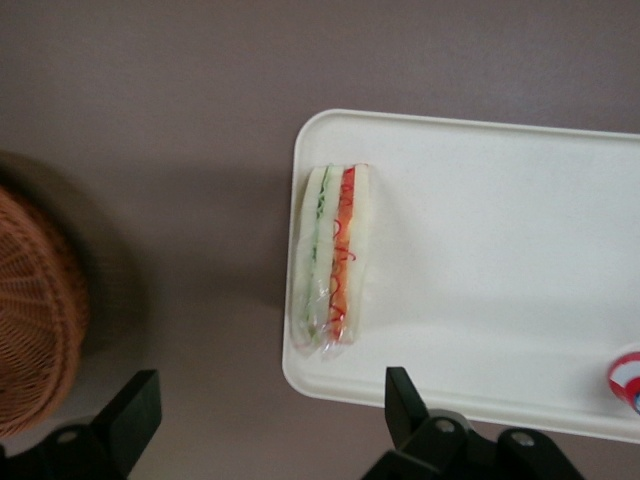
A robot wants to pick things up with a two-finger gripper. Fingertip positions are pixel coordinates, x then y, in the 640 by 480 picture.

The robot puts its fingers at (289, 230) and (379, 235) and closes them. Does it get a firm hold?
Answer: Yes

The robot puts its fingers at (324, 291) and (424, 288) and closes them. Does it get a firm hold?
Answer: No

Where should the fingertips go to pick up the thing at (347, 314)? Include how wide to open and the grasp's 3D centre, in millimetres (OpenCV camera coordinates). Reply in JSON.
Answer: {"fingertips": [[282, 264], [378, 275]], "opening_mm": 85, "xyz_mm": [6, 22, 343]}

